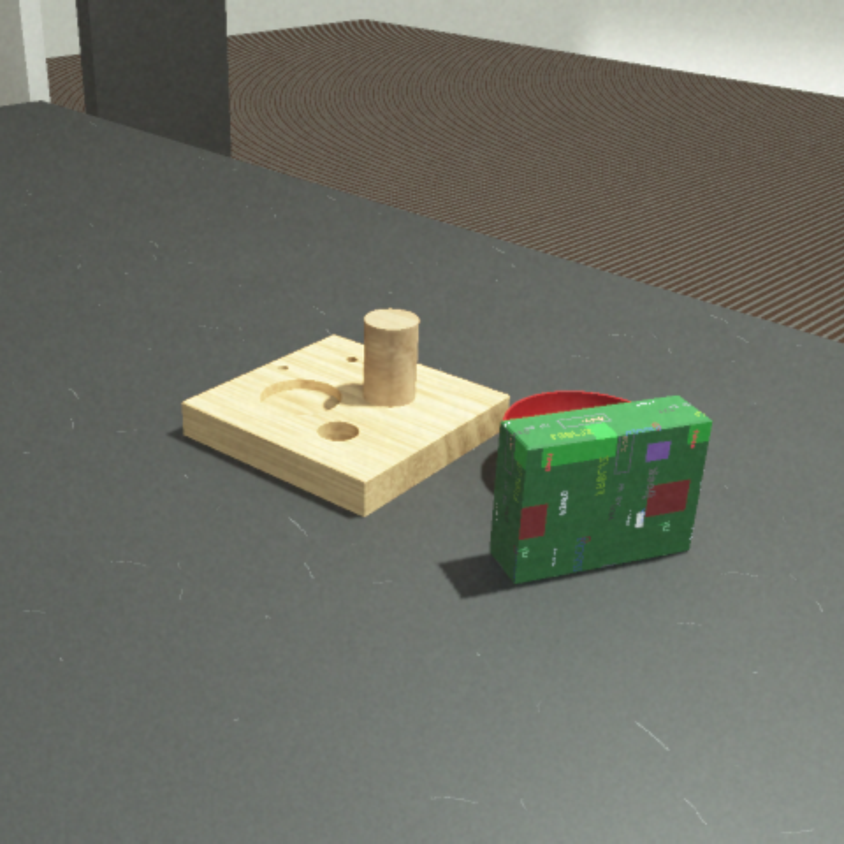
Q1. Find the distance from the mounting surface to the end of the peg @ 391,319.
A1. 3.8cm

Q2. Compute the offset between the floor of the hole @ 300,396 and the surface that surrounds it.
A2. 0.5cm

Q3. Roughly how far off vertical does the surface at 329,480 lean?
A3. 0°

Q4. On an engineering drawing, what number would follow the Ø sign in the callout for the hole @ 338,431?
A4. 1.9cm

